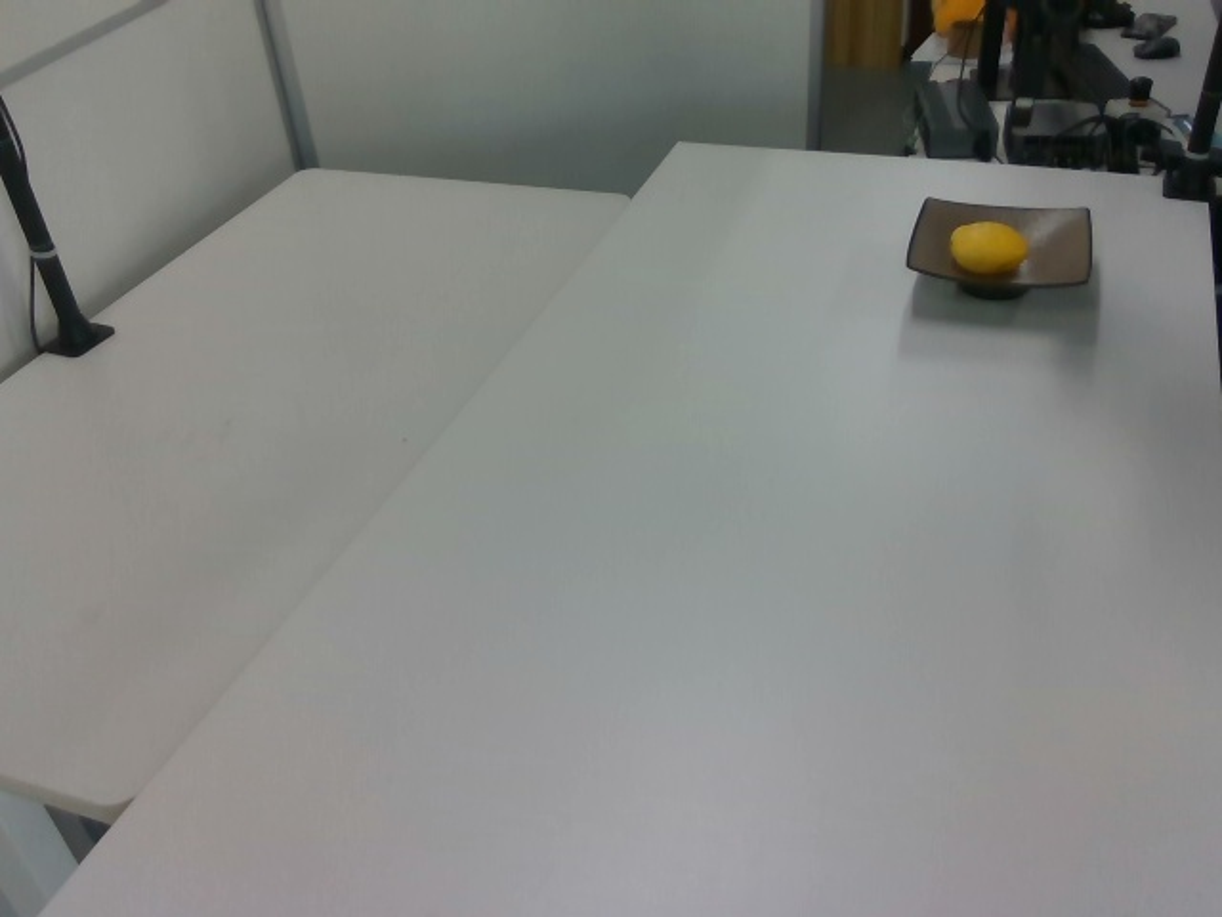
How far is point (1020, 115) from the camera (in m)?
1.228
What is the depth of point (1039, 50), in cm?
116.4
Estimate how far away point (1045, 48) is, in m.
1.161
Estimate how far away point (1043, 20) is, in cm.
117.3
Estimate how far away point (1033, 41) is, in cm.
116.1
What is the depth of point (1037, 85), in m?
1.183
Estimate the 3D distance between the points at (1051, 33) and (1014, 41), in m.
0.036
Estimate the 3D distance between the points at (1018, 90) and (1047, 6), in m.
0.082
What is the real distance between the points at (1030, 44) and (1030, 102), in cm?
6.8
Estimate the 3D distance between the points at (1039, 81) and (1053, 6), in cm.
7.1
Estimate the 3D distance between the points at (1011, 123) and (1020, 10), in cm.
11.6
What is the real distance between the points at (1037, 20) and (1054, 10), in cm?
1.8
